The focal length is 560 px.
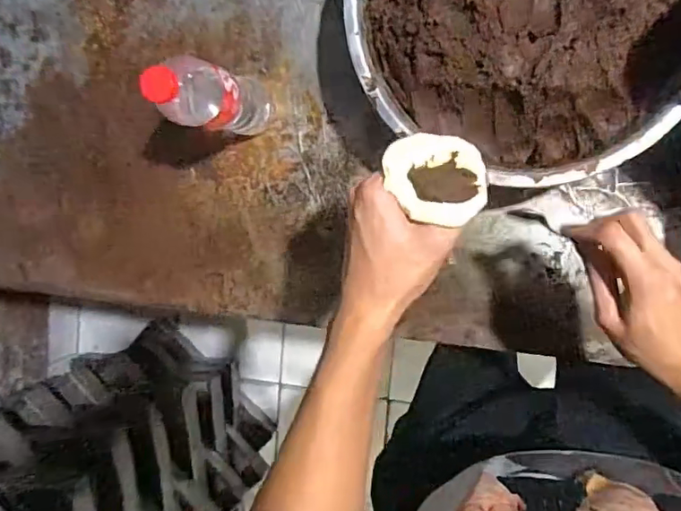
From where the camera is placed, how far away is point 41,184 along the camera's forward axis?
80.9 cm

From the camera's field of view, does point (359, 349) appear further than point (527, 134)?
No

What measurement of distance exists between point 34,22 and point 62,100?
0.377 ft

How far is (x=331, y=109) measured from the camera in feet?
2.276

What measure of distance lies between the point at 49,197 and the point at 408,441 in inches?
23.14

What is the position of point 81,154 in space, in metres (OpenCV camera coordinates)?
(-0.352, -0.139, 0.791)

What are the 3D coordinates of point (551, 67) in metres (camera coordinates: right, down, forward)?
(0.201, -0.178, 0.511)

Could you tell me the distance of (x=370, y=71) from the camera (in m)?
0.557

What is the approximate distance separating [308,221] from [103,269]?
1.000ft

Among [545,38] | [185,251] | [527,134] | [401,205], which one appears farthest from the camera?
[185,251]

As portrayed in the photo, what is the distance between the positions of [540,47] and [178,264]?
527 mm

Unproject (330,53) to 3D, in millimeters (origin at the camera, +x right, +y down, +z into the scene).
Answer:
(-11, -249, 681)

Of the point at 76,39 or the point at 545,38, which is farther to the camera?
the point at 76,39

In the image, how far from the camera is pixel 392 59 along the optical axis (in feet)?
1.879

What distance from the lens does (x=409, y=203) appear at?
0.390m

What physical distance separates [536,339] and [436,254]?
35.0 centimetres

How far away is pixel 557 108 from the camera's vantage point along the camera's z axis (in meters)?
0.538

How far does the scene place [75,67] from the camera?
2.531 ft

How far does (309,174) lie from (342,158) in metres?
0.047

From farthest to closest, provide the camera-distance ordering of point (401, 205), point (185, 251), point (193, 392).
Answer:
1. point (193, 392)
2. point (185, 251)
3. point (401, 205)

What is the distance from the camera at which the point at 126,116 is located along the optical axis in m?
0.766

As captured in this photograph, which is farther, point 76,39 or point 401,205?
point 76,39

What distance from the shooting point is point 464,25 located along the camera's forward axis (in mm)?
526
